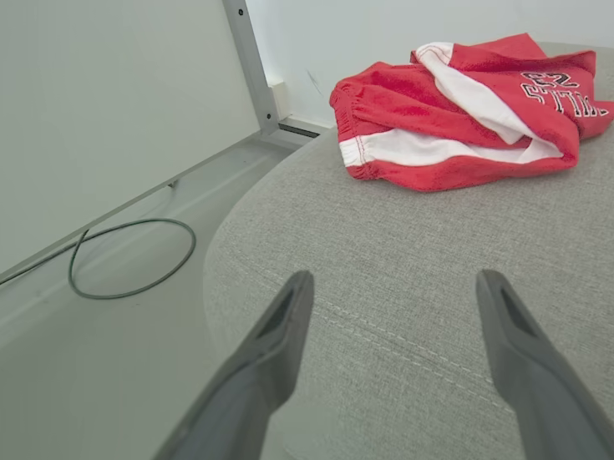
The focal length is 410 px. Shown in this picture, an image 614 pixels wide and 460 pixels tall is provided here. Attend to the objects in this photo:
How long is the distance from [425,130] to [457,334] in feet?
0.452

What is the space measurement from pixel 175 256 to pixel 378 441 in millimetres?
725

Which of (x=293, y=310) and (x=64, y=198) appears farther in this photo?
(x=64, y=198)

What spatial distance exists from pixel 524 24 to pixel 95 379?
86.3 cm

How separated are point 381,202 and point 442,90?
8.8 centimetres

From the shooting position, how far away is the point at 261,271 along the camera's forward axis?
283mm

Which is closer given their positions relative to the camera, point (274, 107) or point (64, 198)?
point (64, 198)

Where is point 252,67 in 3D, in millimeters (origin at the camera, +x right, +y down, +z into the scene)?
(-110, -348, 946)

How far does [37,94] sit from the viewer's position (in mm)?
733

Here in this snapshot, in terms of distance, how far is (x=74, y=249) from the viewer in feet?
2.908

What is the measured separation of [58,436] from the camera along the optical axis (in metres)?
0.594

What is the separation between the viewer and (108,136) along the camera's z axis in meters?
0.817

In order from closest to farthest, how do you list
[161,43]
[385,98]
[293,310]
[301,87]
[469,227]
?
[293,310]
[469,227]
[385,98]
[161,43]
[301,87]

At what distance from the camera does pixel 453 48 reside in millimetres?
303

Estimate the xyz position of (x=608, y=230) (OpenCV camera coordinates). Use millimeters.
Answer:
(166, -1, 197)

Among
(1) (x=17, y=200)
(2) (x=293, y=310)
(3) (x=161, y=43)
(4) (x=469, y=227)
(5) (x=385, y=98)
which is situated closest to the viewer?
(2) (x=293, y=310)

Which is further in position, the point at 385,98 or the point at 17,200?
the point at 17,200

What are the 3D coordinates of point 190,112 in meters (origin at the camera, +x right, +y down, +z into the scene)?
(-0.228, -0.235, 0.902)

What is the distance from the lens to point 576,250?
0.646 feet

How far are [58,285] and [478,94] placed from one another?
2.860ft

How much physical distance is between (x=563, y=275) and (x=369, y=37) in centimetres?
73.8

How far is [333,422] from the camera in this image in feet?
0.823

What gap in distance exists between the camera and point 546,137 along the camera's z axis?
231 mm
